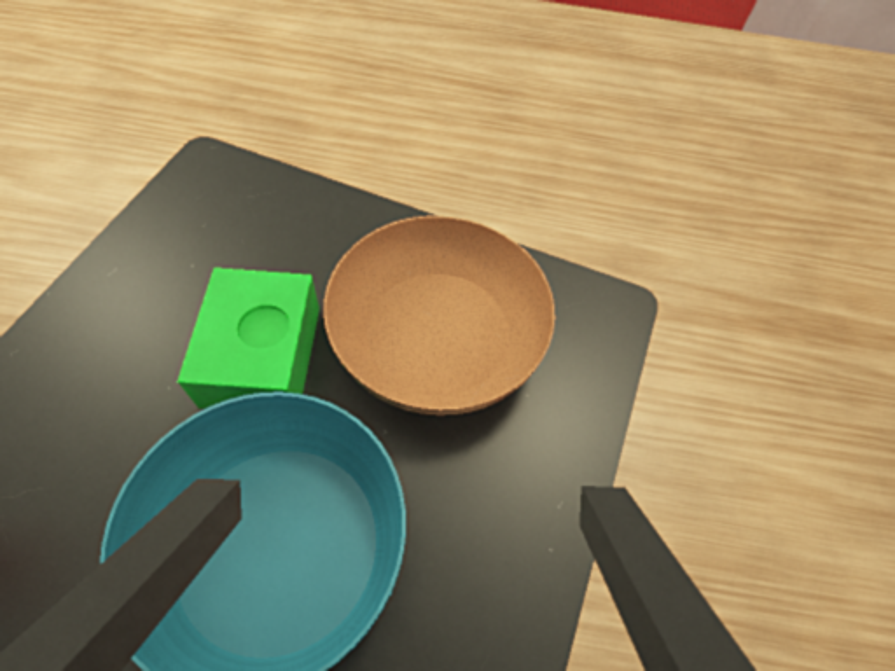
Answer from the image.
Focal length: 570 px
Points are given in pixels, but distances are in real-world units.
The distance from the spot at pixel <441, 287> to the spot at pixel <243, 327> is 12 cm.
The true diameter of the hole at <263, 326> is 3 cm.
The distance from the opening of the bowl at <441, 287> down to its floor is 3 cm.
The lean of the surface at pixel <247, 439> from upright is 29 degrees.
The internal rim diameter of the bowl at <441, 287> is 13 cm.
